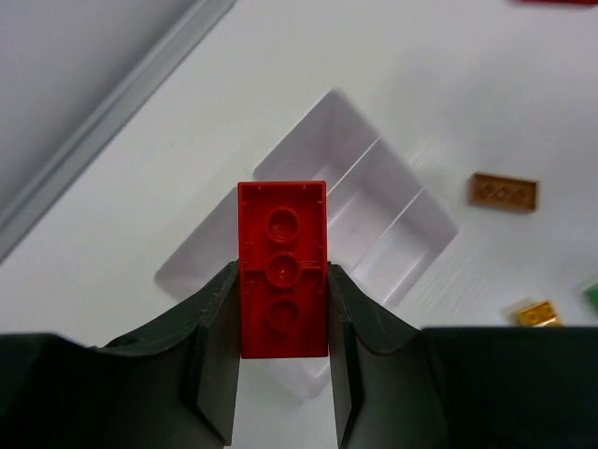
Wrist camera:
Compute the norm of the vector from the narrow red lego at pixel x=283, y=257 to the brown plastic brick at pixel x=491, y=191. In cm, please. Leave out the unit.
31.2
Edge to edge, how wide is the narrow red lego at pixel x=283, y=257 (cm)? Leave out the unit.
3.1
Estimate the physical length of the narrow red lego at pixel x=283, y=257 from the picture. In cm, please. Leave out the unit.
6.3
What would the brown plastic brick at pixel x=491, y=191 measure tip to tip (cm)? Leave out the unit.
6.6
